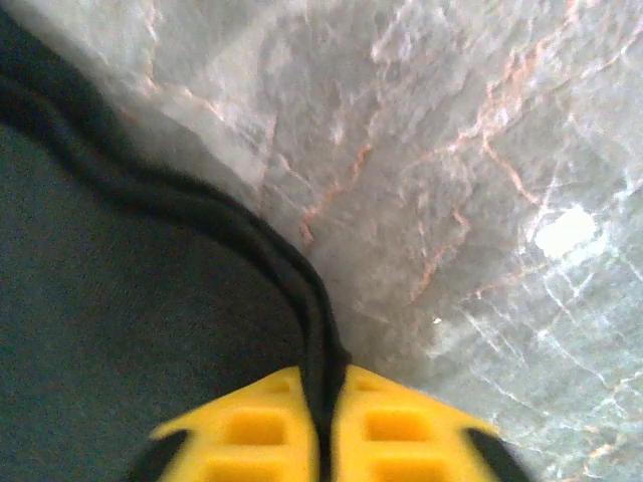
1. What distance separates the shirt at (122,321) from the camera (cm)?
9.2 centimeters
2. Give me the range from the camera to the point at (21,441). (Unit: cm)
10.9 centimeters
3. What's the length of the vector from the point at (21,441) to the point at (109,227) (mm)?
75 millimeters
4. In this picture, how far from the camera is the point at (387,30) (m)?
0.066 meters
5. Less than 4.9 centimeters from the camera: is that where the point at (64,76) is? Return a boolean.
False
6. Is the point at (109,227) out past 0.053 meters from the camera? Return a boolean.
True
